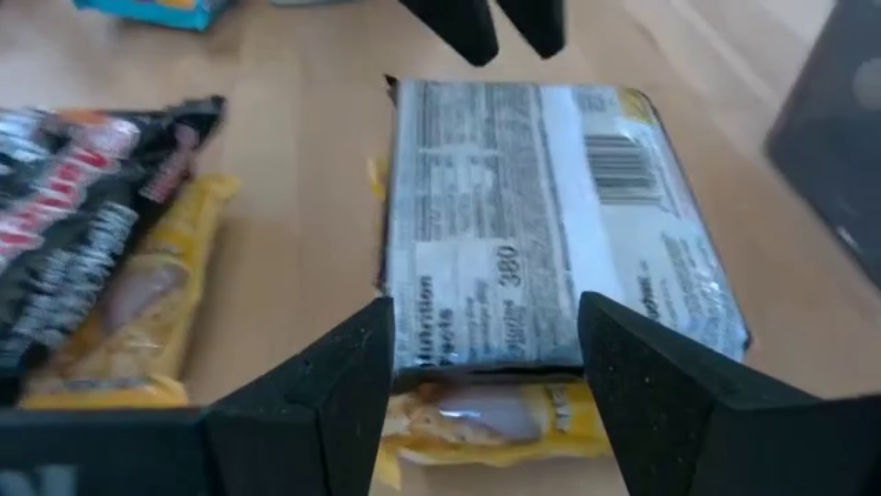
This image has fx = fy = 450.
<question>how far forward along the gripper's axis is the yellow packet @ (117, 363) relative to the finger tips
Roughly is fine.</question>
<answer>About 0.04 m.</answer>
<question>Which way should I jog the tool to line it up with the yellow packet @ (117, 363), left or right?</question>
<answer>Left.</answer>
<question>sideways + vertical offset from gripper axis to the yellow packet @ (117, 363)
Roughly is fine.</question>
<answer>0.12 m to the left and 0.04 m down.</answer>
